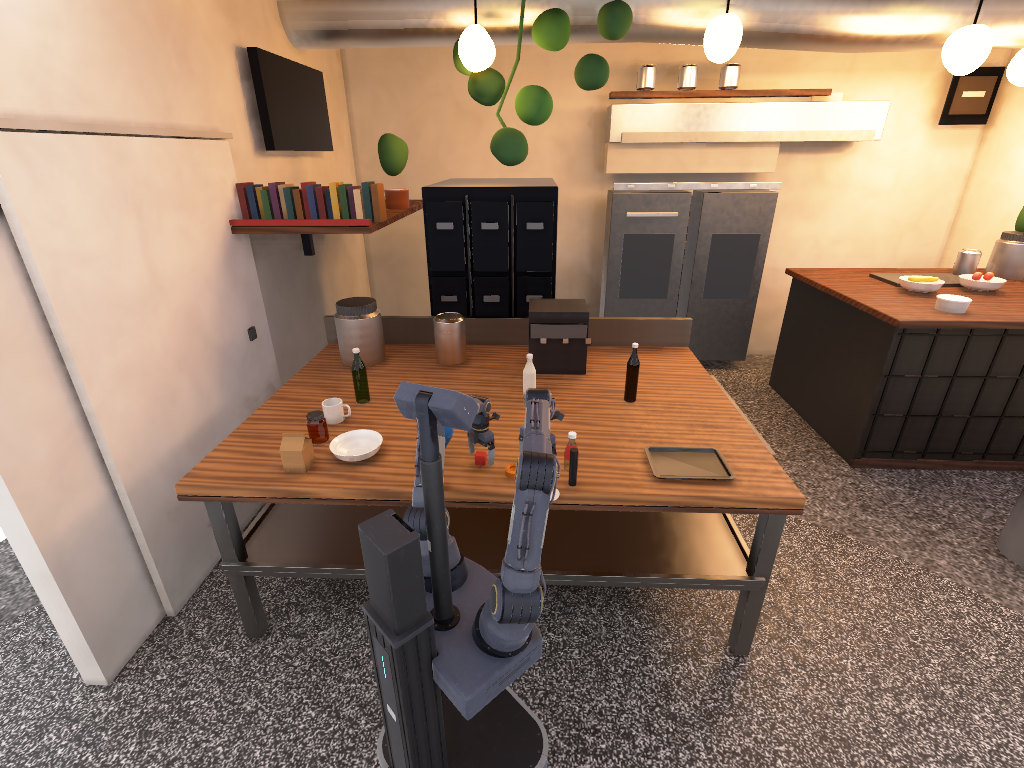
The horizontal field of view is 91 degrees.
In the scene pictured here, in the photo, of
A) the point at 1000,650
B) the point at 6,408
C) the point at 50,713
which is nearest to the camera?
the point at 6,408

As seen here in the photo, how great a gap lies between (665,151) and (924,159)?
2.462m

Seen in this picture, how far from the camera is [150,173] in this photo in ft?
7.372

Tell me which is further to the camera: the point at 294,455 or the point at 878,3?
the point at 878,3

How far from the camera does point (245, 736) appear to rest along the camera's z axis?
1.933m

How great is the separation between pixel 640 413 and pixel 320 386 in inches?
65.48

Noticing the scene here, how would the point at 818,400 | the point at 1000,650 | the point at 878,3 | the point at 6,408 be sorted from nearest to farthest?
1. the point at 6,408
2. the point at 1000,650
3. the point at 878,3
4. the point at 818,400

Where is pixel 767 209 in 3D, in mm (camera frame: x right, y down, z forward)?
(2273, -1553, 4489)

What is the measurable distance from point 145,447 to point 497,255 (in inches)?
80.26

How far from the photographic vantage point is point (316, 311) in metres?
4.098

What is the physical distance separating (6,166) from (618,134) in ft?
13.174

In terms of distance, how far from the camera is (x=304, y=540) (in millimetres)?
2294

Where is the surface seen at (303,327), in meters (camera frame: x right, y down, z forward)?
(-1.600, -0.434, 3.871)

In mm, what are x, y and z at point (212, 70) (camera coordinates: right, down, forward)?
(-1633, -1710, 2752)

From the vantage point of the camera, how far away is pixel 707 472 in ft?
6.358

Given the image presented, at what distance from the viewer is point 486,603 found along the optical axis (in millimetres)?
1315

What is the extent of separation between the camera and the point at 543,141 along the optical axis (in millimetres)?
4748

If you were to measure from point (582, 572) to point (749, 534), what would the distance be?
139.6cm

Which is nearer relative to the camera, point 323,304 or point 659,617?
point 659,617

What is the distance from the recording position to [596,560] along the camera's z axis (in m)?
2.169

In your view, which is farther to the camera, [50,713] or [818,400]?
[818,400]

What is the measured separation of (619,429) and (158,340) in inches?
84.05

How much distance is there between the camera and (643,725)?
1.959 m
